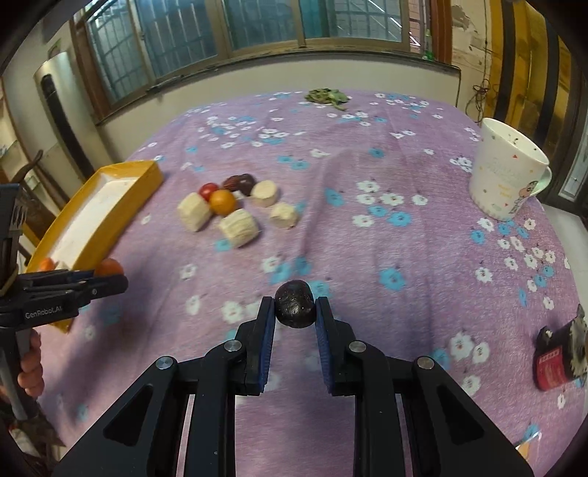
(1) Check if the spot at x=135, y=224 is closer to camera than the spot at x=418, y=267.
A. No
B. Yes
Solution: A. No
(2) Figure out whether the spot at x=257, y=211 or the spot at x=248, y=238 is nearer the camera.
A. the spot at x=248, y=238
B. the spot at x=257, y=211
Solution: A. the spot at x=248, y=238
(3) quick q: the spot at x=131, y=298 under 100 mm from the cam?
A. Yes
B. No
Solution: B. No
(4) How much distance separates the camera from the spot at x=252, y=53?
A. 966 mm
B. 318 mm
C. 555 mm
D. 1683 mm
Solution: A. 966 mm
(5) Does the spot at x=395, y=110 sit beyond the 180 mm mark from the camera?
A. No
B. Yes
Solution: B. Yes
